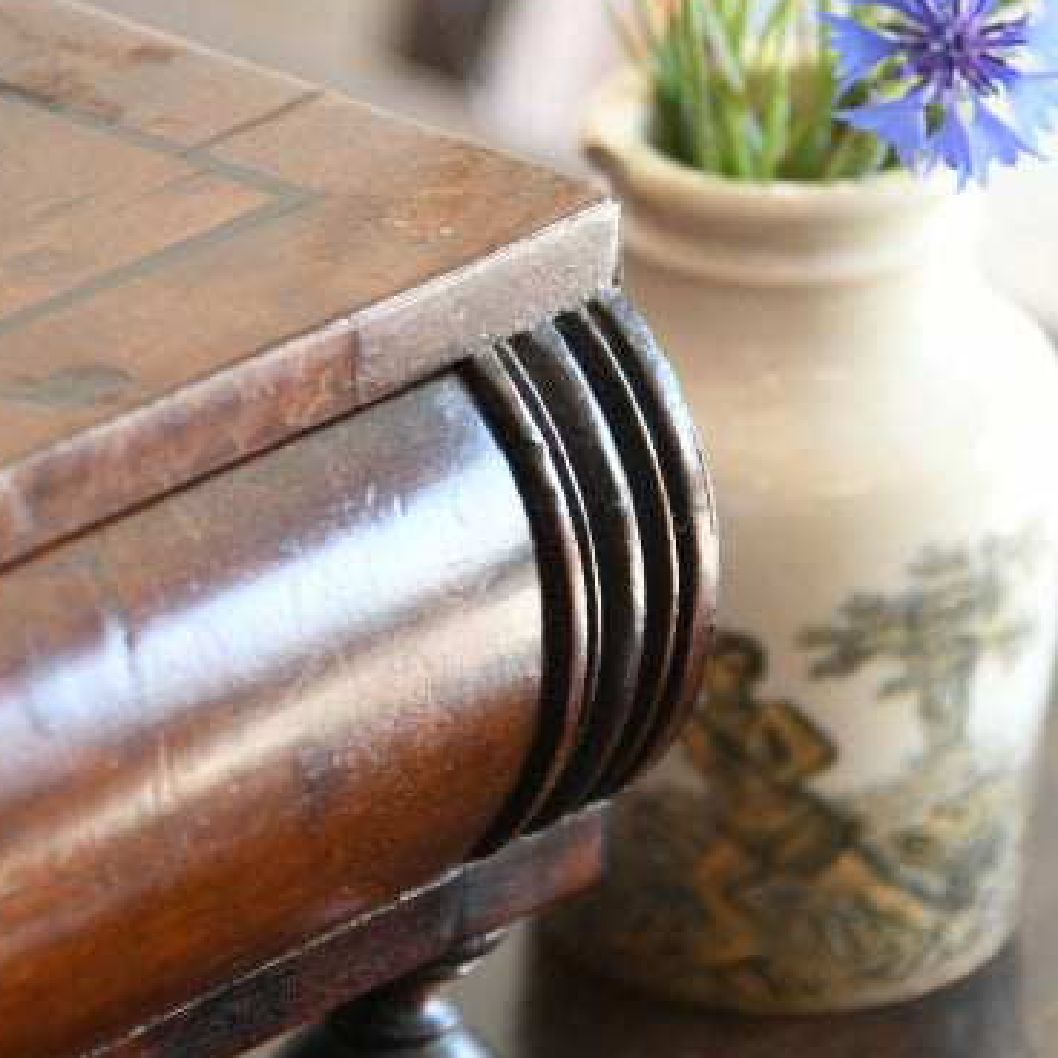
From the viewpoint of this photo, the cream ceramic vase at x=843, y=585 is 29.4 inches away.
